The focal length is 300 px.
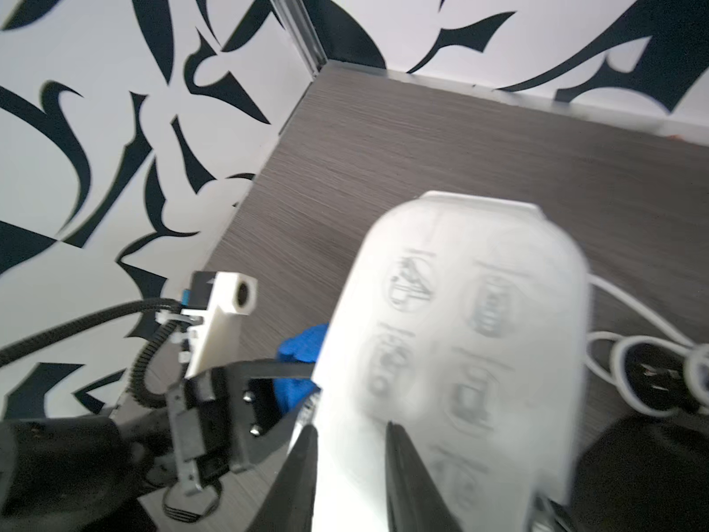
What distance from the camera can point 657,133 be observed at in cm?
32.4

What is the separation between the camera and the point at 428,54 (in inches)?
17.26

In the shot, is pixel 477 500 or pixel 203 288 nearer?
pixel 477 500

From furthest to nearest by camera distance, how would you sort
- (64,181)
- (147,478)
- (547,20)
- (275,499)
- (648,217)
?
1. (64,181)
2. (547,20)
3. (648,217)
4. (147,478)
5. (275,499)

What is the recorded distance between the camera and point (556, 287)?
0.362 ft

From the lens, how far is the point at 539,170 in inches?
14.08

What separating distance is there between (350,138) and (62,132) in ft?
1.194

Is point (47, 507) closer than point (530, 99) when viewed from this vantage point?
Yes

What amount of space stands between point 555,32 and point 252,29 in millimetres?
425

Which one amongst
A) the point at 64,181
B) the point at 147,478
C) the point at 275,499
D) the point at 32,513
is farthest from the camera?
the point at 64,181

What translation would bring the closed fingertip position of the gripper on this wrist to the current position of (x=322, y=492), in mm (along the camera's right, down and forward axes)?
(-14, 30, 20)

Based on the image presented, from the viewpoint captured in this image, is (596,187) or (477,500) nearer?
(477,500)

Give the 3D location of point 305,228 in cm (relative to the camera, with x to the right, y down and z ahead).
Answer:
(-7.5, -5.4, 46.1)

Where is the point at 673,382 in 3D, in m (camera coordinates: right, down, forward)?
(0.258, 0.088, 0.238)

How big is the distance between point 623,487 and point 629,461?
0.022 metres

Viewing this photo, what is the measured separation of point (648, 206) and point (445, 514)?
39.0 centimetres

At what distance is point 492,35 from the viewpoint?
36.9cm

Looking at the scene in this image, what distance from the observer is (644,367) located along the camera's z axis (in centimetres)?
24.9

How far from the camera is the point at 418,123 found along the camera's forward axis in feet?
1.455

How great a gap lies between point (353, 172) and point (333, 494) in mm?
408

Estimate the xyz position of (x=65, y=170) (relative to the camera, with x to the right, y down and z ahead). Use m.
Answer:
(-0.357, -0.110, 0.372)

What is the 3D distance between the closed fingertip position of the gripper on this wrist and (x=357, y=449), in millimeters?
25

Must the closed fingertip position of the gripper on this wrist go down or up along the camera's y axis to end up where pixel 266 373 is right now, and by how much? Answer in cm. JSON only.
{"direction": "down", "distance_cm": 2.0}

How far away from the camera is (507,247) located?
0.119 metres

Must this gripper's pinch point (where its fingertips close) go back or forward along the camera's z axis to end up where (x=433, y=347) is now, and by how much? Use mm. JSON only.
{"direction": "forward", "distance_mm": 22}

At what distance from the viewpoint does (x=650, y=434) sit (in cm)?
24.0

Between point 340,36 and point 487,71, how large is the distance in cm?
25.0
